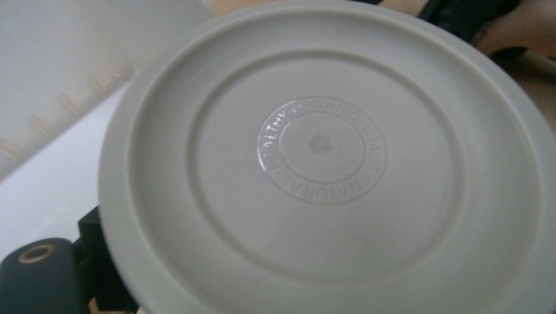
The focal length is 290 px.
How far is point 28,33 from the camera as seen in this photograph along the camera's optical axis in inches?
7.19

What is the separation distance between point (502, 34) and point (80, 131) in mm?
312

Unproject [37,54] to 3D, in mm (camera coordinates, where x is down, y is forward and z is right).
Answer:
(-70, 191, -162)

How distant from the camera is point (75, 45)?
0.21 m

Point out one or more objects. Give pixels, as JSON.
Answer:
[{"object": "round lid", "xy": [321, 162]}]

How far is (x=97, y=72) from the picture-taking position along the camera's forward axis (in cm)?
22.6

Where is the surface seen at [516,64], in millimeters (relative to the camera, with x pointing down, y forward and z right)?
(-79, 241, 203)

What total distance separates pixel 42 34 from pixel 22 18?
0.01 m

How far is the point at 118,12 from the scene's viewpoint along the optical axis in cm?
20.4

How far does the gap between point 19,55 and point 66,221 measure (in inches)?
4.42

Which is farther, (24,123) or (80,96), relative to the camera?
(80,96)

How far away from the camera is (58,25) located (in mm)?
193

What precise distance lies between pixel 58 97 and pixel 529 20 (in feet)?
1.08

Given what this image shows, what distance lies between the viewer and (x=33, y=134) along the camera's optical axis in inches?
8.11

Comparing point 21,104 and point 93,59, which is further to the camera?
point 93,59

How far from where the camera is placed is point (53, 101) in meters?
0.21

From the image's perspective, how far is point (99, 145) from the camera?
21.2cm
